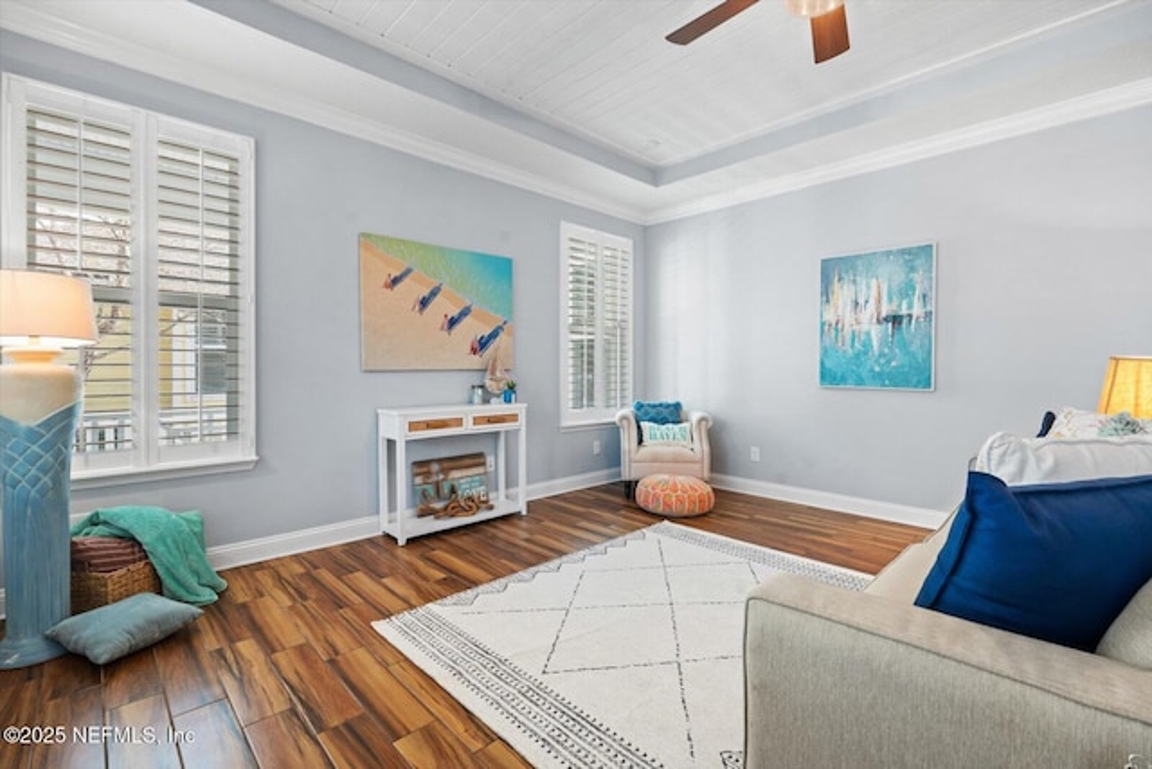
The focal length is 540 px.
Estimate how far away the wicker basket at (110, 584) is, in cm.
230.5
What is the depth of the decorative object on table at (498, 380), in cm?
410.9
